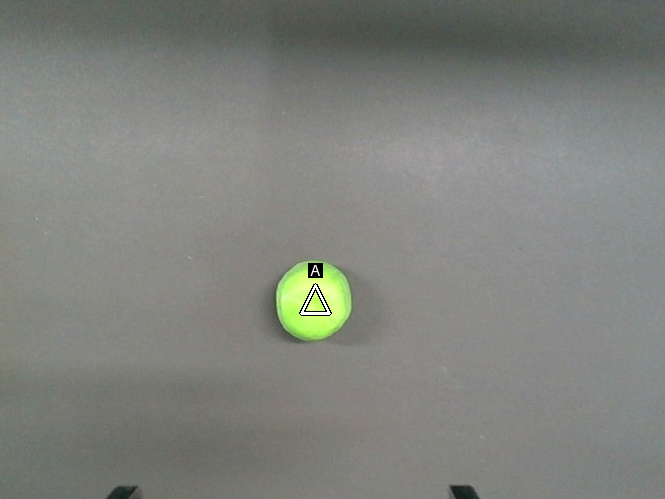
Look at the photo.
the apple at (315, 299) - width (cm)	7.1
